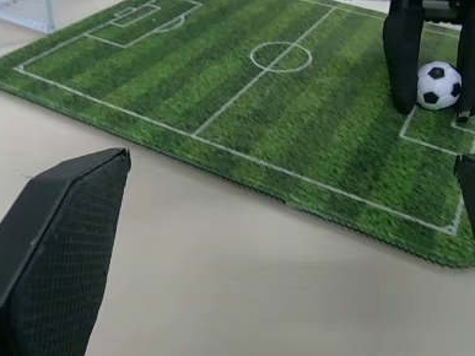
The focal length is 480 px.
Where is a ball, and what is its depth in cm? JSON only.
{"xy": [437, 77], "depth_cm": 22.1}
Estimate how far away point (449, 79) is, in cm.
22.0
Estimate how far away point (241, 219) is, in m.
0.17
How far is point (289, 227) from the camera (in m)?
0.16
